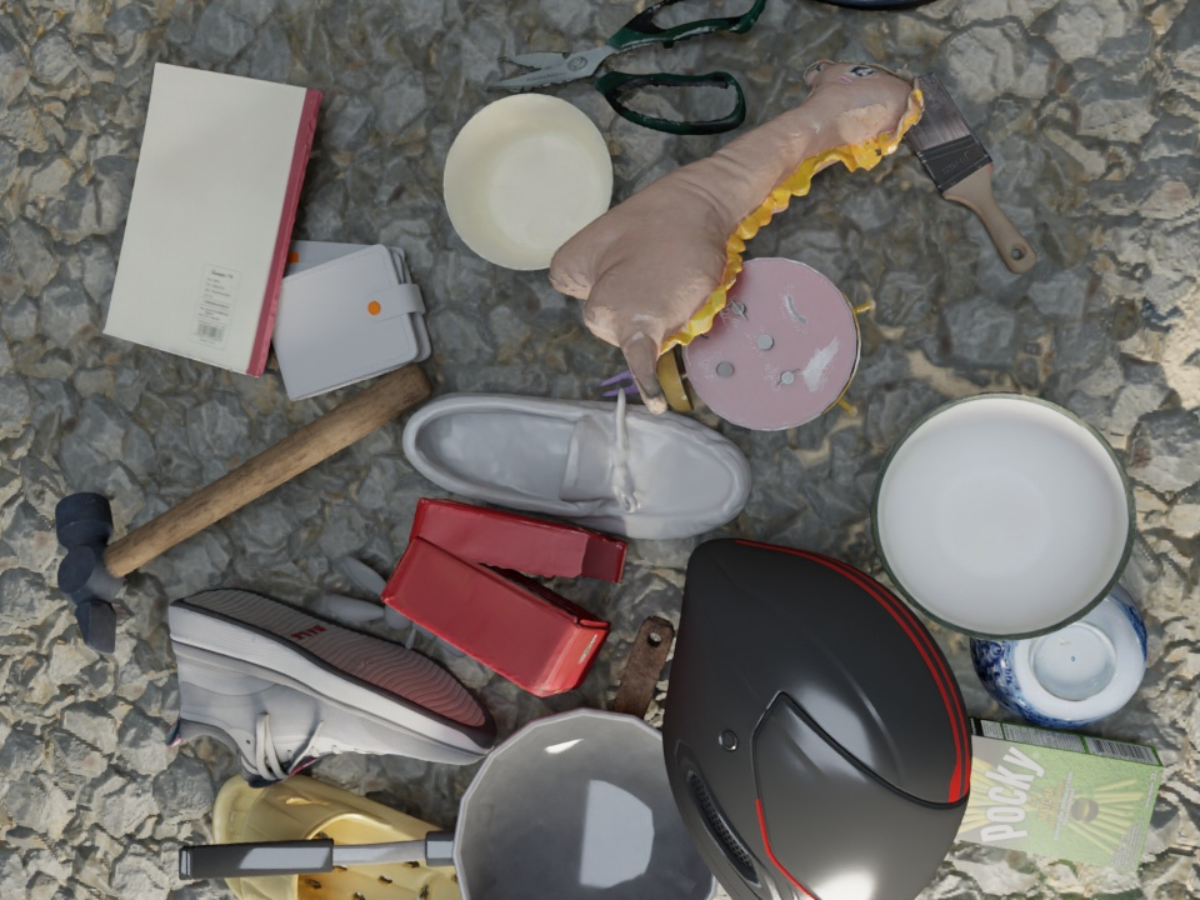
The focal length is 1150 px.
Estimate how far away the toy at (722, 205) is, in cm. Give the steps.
Edge pixels: (912, 82), (639, 390)
True span across the view ~ 25.4 cm
Span in pixels = sqrt((912 - 639)**2 + (390 - 82)**2) = 412 px
Depth = focal length * true span / span in pixels = 1150 * 25.4 / 412 = 70.9 cm
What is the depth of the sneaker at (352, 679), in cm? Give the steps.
Edge pixels: (167, 621), (494, 740)
True span across the view ~ 25.4 cm
Span in pixels = sqrt((494 - 167)**2 + (740 - 621)**2) = 348 px
Depth = focal length * true span / span in pixels = 1150 * 25.4 / 348 = 83.9 cm
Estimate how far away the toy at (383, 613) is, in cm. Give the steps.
Edge pixels: (319, 597), (435, 651)
True span across the view ~ 9.5 cm
Span in pixels = sqrt((435 - 319)**2 + (651 - 597)**2) = 128 px
Depth = focal length * true span / span in pixels = 1150 * 9.5 / 128 = 85.4 cm
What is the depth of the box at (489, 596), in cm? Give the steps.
Edge pixels: (404, 550), (609, 632)
True span across the view ~ 14.5 cm
Span in pixels = sqrt((609 - 404)**2 + (632 - 550)**2) = 221 px
Depth = focal length * true span / span in pixels = 1150 * 14.5 / 221 = 75.5 cm
